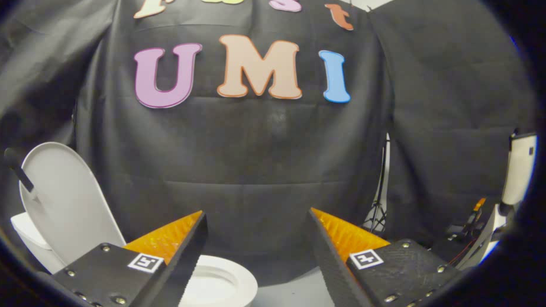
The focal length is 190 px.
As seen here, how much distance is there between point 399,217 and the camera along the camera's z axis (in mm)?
891

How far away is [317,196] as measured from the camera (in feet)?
2.646

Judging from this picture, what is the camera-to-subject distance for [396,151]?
945 mm

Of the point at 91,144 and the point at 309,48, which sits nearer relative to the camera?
the point at 91,144

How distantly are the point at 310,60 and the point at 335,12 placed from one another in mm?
584

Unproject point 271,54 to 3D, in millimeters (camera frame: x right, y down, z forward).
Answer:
(2, -484, 732)

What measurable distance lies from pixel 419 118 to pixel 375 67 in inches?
16.44

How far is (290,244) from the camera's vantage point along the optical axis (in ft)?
2.568

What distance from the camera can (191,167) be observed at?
2.280 ft

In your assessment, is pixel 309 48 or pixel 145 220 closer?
pixel 145 220

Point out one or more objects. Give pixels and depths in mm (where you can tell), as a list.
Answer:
- tank (29, 239)
- toilet lid (64, 203)
- black cloth wall (253, 168): 750 mm
- tripod (377, 215): 1004 mm
- dark handle-like bar (19, 171)

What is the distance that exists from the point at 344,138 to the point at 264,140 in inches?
14.57

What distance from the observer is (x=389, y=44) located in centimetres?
93.0

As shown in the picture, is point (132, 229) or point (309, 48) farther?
point (309, 48)

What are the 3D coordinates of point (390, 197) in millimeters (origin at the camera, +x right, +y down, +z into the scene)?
(681, 300, 949)

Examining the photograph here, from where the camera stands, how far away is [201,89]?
679 millimetres

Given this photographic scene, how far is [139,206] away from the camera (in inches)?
24.96

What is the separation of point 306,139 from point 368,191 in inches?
19.64
